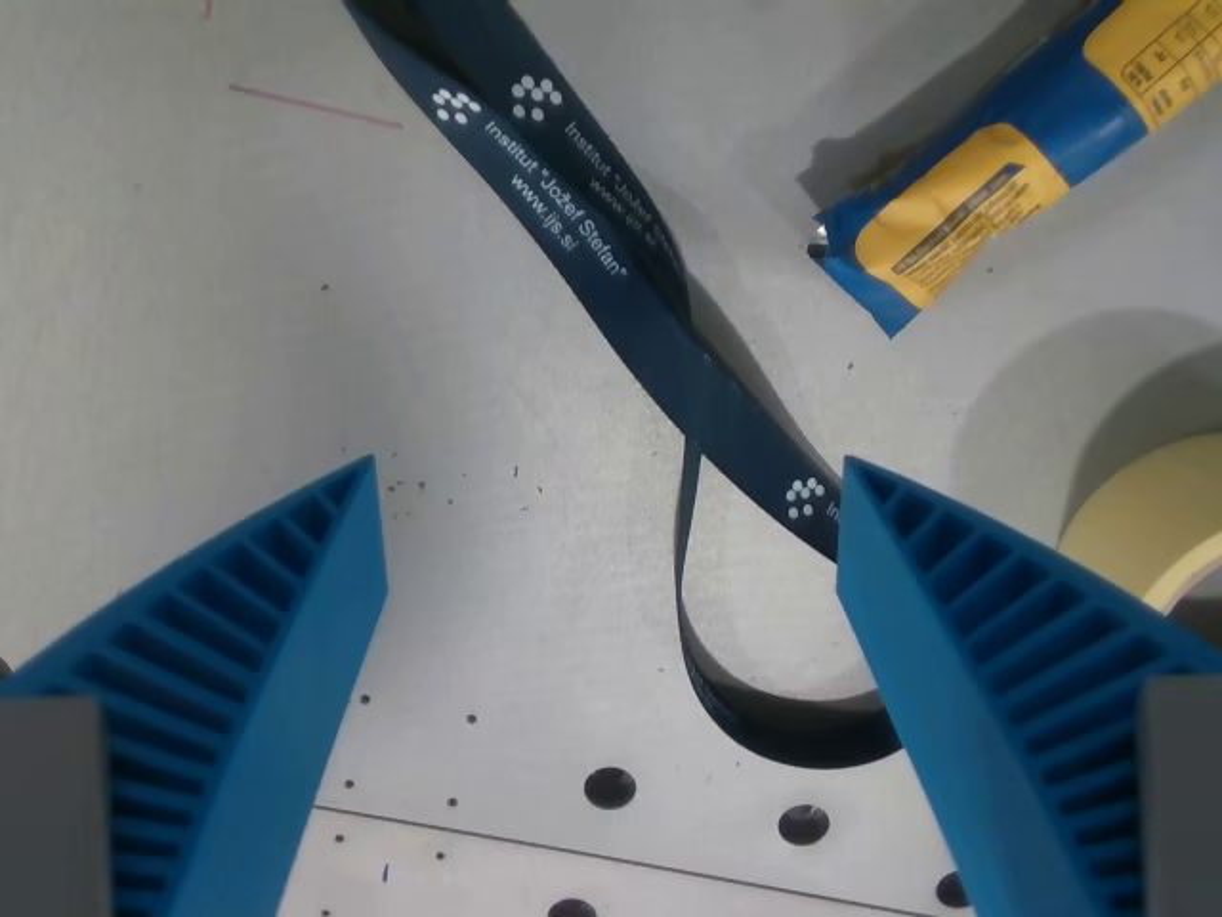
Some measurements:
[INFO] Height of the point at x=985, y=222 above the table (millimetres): 32
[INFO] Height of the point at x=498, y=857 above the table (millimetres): 0
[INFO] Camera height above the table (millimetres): 317
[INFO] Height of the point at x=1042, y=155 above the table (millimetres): 33
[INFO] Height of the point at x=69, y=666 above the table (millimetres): 234
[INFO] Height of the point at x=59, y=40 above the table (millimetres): 0
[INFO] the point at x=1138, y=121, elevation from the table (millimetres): 33
